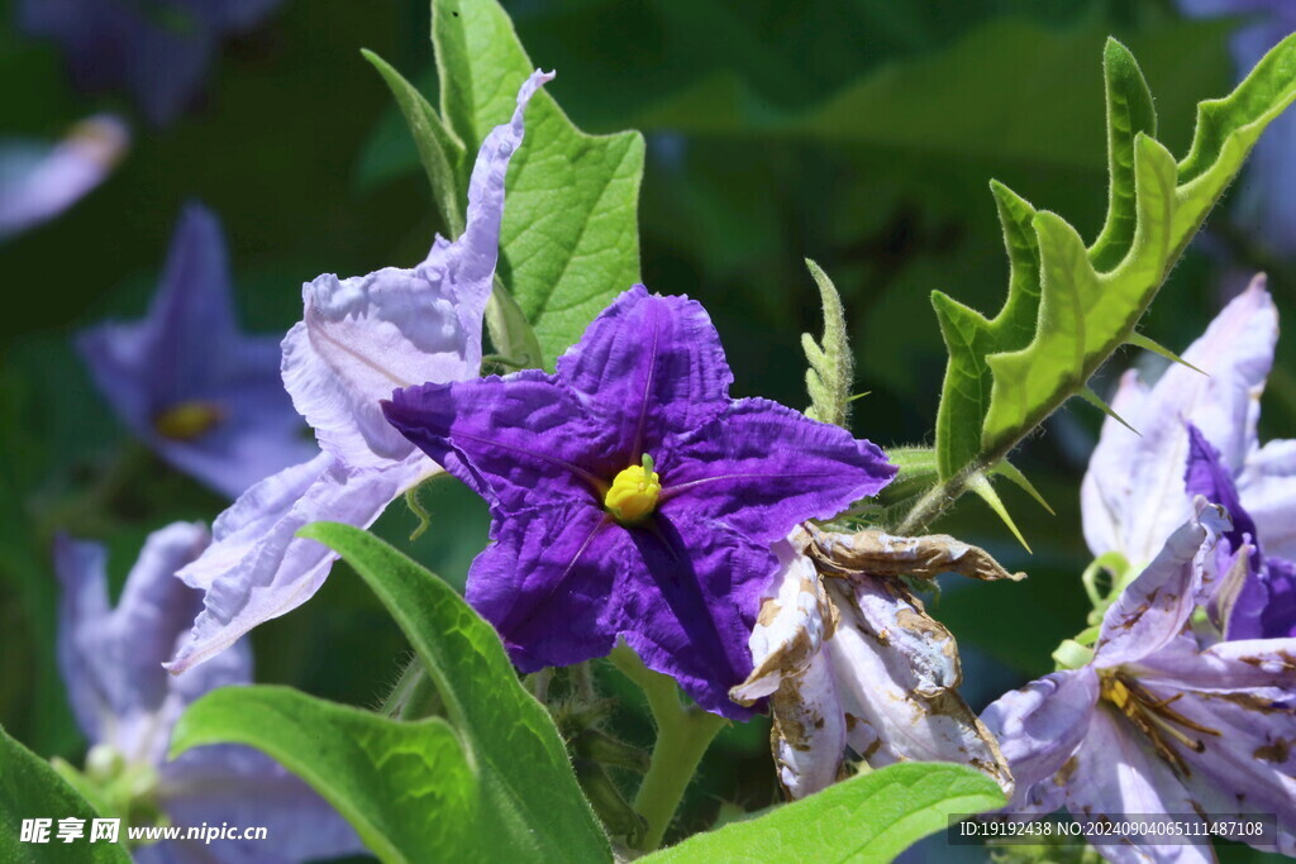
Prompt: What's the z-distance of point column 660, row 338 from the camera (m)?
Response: 0.202

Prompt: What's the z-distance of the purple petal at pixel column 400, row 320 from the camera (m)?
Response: 0.201

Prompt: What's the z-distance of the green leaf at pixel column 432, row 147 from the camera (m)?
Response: 0.231

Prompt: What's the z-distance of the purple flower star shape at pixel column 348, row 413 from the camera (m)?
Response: 0.202

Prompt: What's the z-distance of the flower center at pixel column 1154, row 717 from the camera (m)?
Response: 0.221

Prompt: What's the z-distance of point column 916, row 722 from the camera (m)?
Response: 0.192

